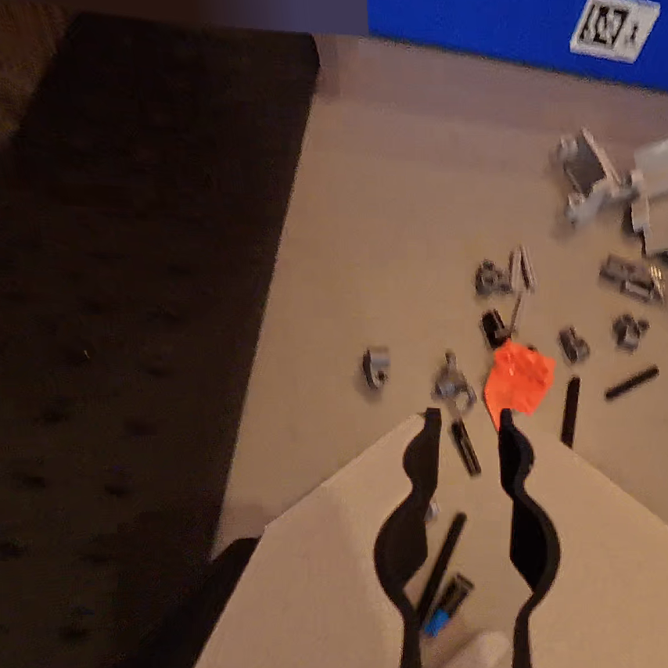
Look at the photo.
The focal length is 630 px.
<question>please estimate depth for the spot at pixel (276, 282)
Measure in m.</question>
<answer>0.284 m or so.</answer>
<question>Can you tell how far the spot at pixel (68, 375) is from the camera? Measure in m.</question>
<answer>It's about 0.228 m away.</answer>
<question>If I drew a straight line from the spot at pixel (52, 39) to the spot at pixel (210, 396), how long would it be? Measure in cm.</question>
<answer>That's roughly 60.6 cm.</answer>
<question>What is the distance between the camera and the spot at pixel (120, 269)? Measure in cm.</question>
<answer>I'd estimate 25.4 cm.</answer>
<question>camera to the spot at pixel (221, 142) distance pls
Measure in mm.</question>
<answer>Maybe 295 mm.</answer>
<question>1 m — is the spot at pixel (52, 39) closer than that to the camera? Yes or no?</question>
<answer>Yes.</answer>
